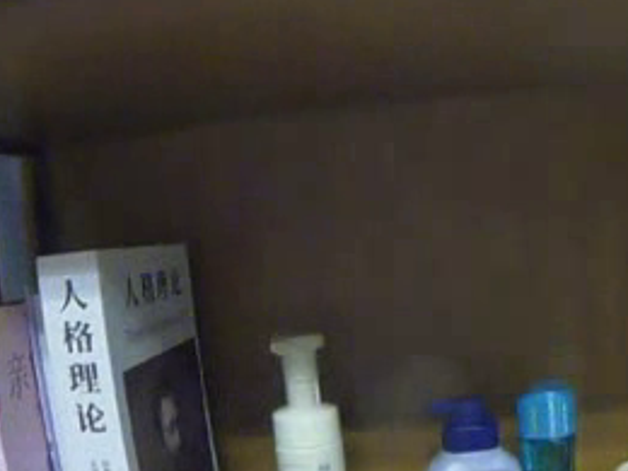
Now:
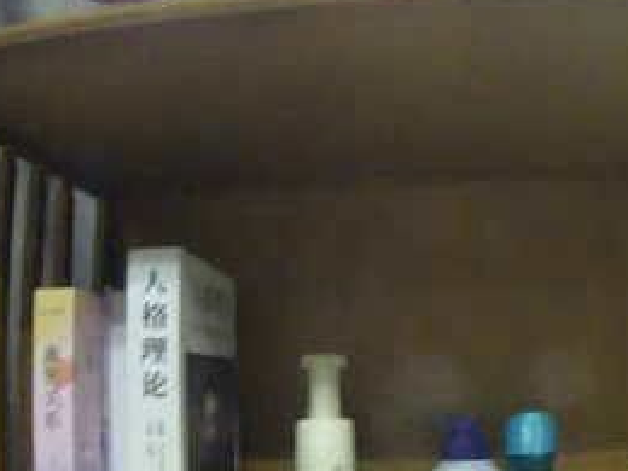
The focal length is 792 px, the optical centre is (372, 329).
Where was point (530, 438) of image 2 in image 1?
[546, 418]
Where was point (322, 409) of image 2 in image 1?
[301, 398]
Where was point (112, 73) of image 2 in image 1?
out of view
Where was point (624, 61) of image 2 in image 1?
out of view
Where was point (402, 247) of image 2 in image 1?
[381, 184]
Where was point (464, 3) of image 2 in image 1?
out of view
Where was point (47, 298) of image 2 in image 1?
out of view
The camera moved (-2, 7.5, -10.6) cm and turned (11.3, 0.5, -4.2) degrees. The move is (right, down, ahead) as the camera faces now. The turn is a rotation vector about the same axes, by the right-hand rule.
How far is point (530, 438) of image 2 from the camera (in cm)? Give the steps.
Same point in image 1: (546, 418)
Lens distortion: too large to triangulate
Depth by eye ≈ 55.4 cm
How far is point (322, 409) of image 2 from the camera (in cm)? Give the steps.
Same point in image 1: (301, 398)
Lens distortion: too large to triangulate
Depth by eye ≈ 57.9 cm
